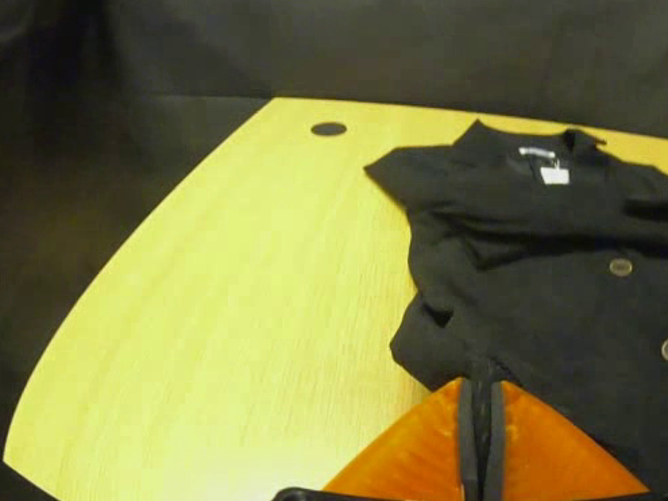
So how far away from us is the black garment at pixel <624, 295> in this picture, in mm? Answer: 275
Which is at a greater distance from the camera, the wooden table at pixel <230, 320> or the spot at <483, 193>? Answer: spot at <483, 193>
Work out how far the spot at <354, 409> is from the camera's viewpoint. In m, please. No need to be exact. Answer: 0.24
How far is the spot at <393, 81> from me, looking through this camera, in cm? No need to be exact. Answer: 69
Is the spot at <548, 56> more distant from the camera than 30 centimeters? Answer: yes
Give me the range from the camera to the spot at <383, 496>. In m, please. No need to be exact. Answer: 0.08
